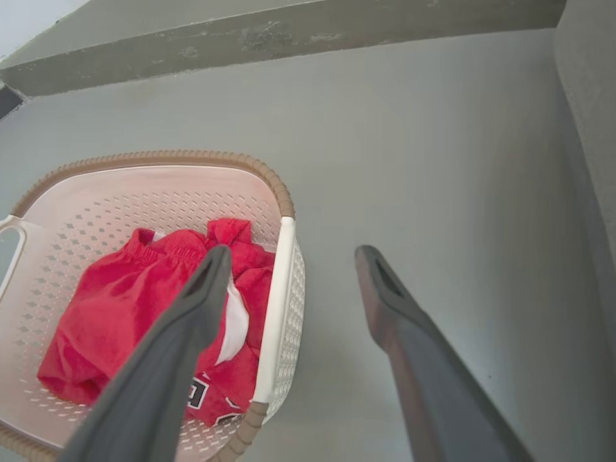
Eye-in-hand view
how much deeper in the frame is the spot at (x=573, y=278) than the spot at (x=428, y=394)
In this image, the spot at (x=573, y=278) is behind the spot at (x=428, y=394) by roughly 217 millimetres.
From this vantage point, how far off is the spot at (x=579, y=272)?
The range from the camera to the spot at (x=579, y=272) is 280 millimetres.
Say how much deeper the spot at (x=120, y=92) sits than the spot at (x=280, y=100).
Behind the spot at (x=280, y=100), at a greater camera distance, sits the spot at (x=120, y=92), by 95 millimetres.
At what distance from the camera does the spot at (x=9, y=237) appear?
The camera sees the spot at (x=9, y=237) at a depth of 442 millimetres.
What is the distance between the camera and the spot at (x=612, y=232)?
The camera sees the spot at (x=612, y=232) at a depth of 195 millimetres.
